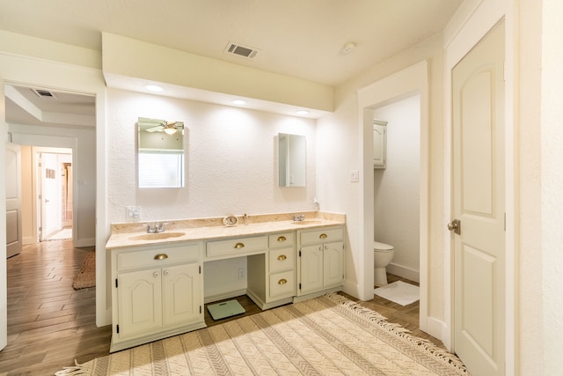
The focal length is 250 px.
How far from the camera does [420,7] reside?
171 centimetres

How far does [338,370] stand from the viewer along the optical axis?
1665 mm

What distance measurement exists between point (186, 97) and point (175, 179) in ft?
2.71

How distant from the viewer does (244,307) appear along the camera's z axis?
99.9 inches

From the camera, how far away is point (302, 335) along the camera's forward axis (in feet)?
6.74

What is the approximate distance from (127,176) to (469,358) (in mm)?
2978

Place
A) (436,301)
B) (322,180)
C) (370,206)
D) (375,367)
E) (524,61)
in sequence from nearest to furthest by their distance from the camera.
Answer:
(524,61), (375,367), (436,301), (370,206), (322,180)

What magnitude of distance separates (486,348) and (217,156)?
2586 millimetres

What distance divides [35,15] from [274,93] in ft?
6.24

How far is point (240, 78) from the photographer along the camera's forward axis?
8.25 ft

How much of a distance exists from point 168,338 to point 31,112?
4.26m

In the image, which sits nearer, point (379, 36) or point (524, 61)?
point (524, 61)

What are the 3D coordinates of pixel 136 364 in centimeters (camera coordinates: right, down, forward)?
(-98, 120, 171)

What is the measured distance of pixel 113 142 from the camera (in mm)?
2271

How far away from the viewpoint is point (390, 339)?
199 cm

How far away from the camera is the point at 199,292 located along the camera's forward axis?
2.12 metres

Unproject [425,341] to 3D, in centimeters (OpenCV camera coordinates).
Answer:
(112, 119, 195)

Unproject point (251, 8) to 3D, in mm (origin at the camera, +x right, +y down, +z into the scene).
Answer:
(-208, -1228, 1724)

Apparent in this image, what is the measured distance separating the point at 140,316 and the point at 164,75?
1.95 m

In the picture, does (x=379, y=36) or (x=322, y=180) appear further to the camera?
(x=322, y=180)

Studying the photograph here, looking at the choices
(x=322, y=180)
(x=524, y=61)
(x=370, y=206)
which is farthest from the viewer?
(x=322, y=180)

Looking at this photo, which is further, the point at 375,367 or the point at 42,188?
the point at 42,188

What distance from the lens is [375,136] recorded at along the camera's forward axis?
3.52 metres
